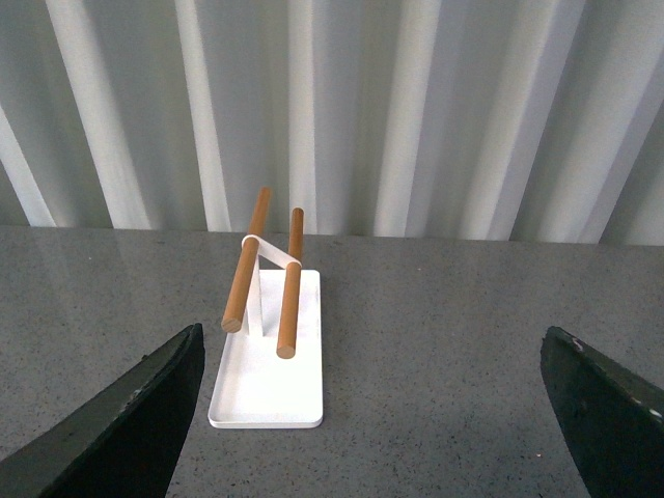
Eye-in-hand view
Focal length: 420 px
The white tray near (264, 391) is the target. How far do I shift sideways and vertically to align in inches? Format: JSON Count right and up as positive.
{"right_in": -3.0, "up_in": -10.1}
How far forward of the tool tip is the white tray, along the tool axis in inches? Format: JSON
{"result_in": 8.4}
